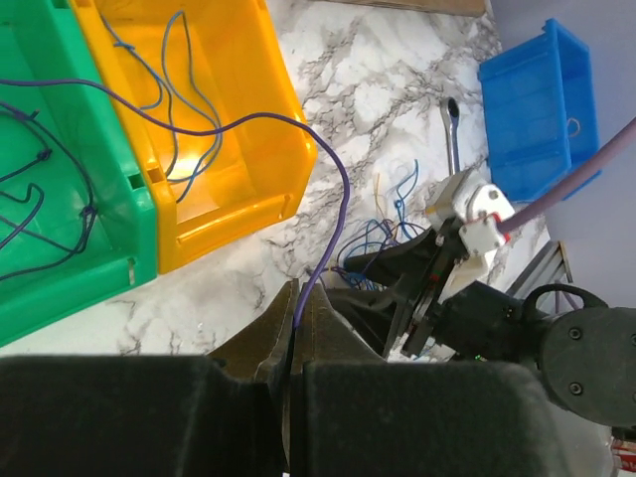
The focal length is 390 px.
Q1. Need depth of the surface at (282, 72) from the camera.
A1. ~0.263 metres.

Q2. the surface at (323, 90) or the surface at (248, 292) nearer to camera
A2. The surface at (248, 292).

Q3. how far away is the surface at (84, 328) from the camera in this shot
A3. ~0.246 metres.

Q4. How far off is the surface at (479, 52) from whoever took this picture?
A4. ~0.612 metres.

